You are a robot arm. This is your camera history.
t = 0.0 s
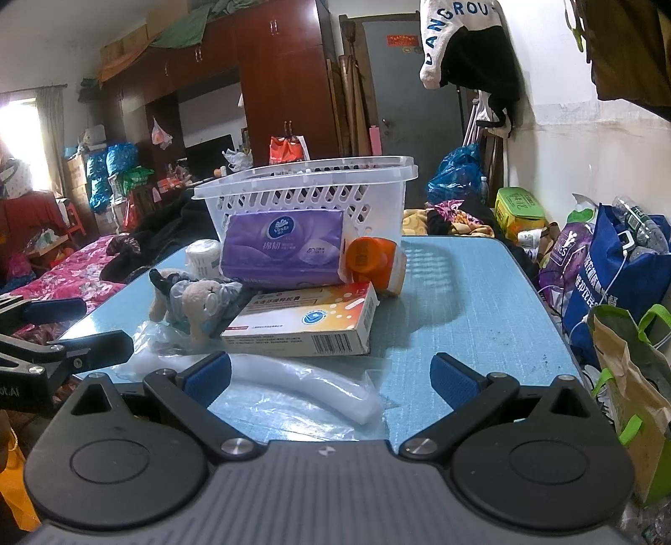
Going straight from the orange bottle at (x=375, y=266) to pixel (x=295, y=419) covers 14cm.
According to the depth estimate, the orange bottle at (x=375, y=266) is 27cm from the camera.
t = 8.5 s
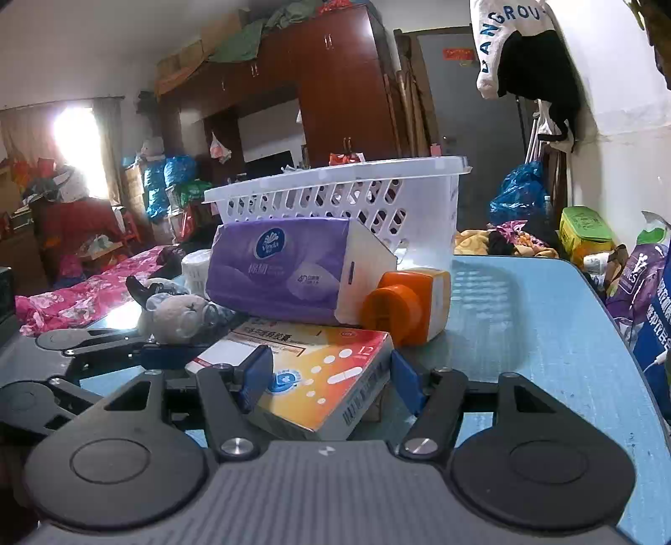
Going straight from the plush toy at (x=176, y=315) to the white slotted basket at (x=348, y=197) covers 16cm.
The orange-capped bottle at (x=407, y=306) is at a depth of 18cm.
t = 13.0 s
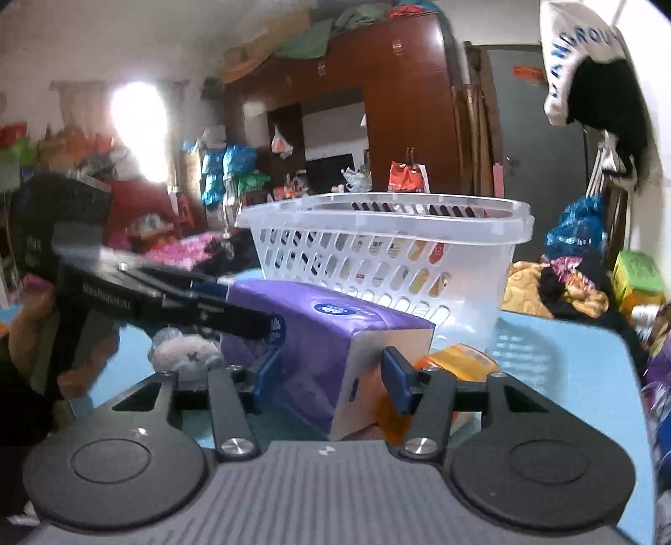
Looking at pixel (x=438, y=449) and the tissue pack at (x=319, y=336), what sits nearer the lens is pixel (x=438, y=449).
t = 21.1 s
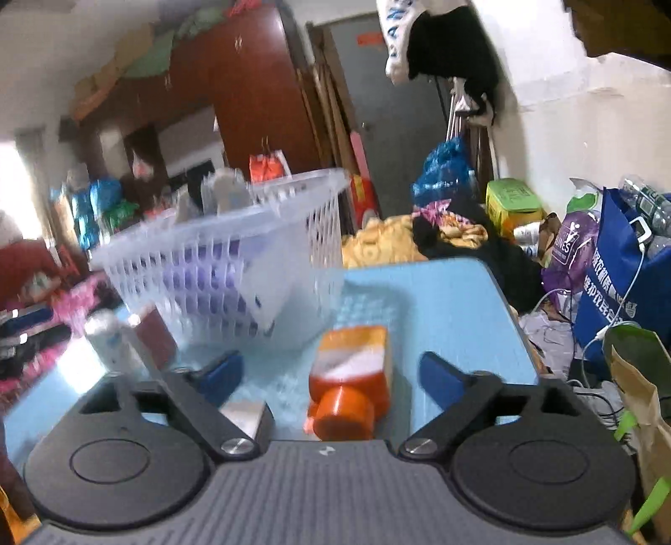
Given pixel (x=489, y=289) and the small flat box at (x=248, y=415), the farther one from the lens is pixel (x=489, y=289).
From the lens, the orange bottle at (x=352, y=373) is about 17cm away.
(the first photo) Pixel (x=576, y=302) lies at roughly 59cm from the camera.
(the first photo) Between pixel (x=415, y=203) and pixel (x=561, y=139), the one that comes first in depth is pixel (x=561, y=139).
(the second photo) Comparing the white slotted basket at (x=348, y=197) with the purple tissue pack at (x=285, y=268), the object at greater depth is the white slotted basket.
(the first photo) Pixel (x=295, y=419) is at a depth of 19cm.
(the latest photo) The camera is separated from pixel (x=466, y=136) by 151cm.
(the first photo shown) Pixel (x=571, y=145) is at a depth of 73cm.
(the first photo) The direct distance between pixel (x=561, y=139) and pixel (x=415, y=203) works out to 192cm.
